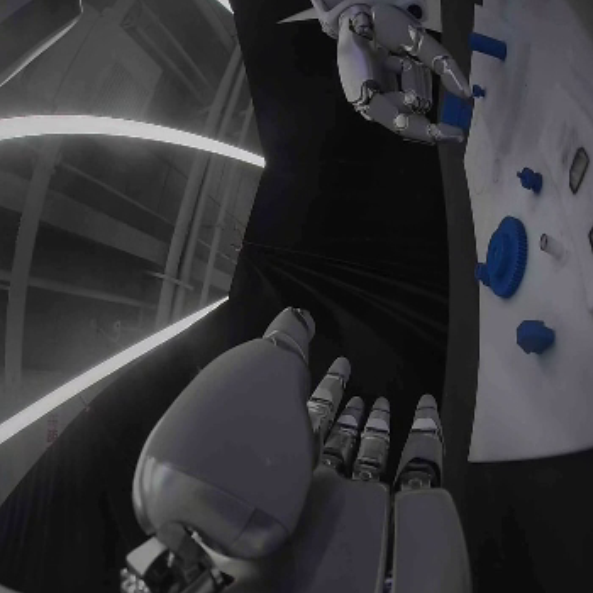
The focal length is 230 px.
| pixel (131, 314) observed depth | 1.9 m. |
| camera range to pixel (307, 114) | 1.3 m. |
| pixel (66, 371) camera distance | 1.4 m. |
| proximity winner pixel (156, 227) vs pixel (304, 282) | Pixel (304, 282). |
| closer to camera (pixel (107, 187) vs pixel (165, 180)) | Pixel (107, 187). |
